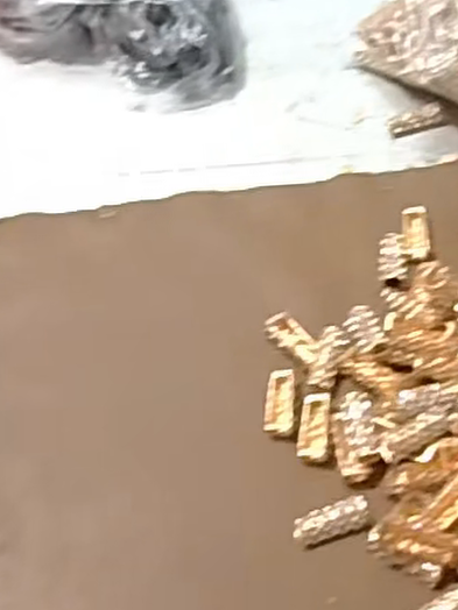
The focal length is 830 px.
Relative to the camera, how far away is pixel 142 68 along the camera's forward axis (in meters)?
0.584

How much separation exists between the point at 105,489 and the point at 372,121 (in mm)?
302

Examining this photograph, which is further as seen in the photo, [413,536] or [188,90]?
[188,90]

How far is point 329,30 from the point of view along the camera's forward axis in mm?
615

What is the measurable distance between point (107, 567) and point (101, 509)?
30 mm

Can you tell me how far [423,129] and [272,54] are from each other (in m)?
0.132

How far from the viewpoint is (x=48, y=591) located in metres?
0.395

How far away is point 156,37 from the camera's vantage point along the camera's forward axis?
56.6 centimetres

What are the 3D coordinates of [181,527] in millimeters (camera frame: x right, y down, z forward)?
(-23, 110, 408)

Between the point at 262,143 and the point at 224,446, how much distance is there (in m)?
0.227

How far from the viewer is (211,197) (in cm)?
53.5

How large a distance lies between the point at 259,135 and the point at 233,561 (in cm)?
29.5

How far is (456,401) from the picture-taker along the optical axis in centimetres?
41.2

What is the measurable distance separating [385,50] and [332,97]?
4.6 centimetres

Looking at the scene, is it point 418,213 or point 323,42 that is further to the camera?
point 323,42

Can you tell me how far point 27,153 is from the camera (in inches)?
22.59

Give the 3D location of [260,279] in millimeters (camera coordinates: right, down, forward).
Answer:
(19, -15, 490)

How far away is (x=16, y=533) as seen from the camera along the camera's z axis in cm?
41.2

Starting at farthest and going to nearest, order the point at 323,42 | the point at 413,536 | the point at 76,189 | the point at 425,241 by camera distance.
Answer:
the point at 323,42, the point at 76,189, the point at 425,241, the point at 413,536

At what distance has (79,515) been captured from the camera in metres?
0.416

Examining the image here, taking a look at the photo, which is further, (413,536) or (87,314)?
(87,314)

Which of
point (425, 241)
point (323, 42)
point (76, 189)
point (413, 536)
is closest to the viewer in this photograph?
point (413, 536)

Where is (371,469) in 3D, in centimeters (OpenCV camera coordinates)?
(6.9, 8.1, 40.4)
